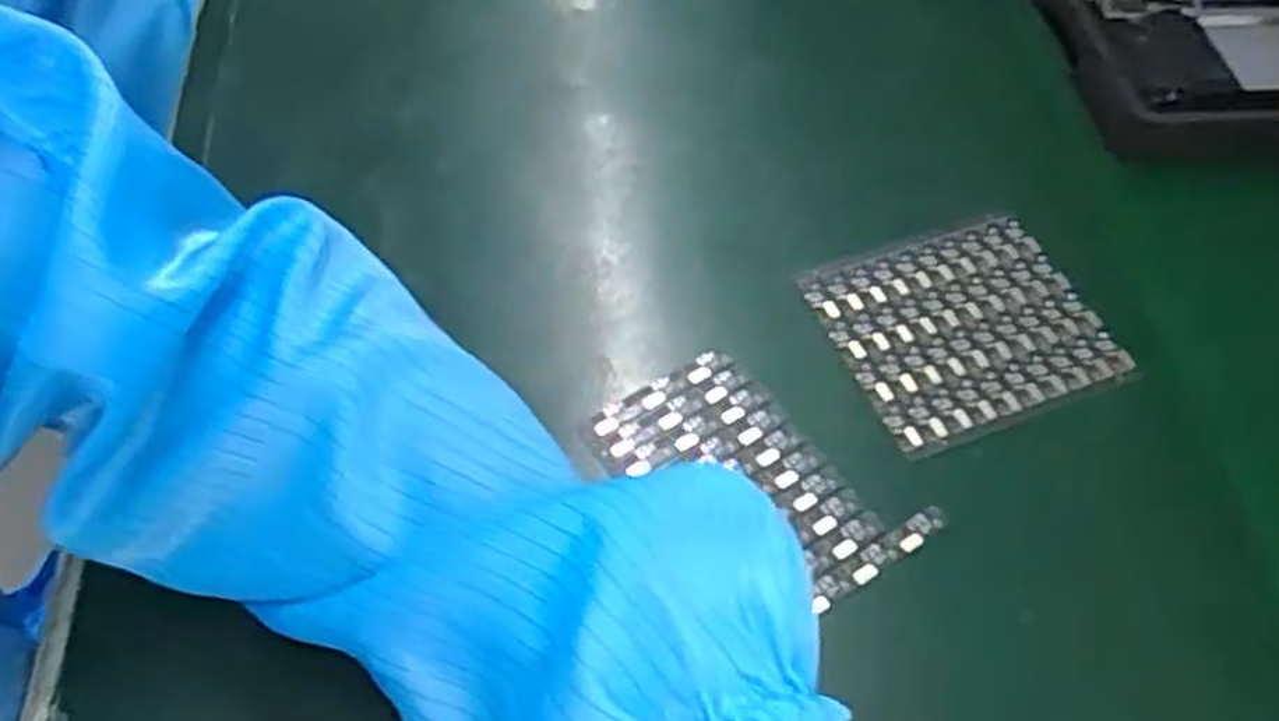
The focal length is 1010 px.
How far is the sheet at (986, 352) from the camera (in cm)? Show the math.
Opposite edges: (796, 280), (1133, 369)
Real size ~ 13.0 cm
Size in the image = sqrt((1133 - 796)**2 + (369 - 280)**2) = 349 px
Depth = focal length * real size / size in the image = 1010 * 13.0 / 349 = 37.6 cm
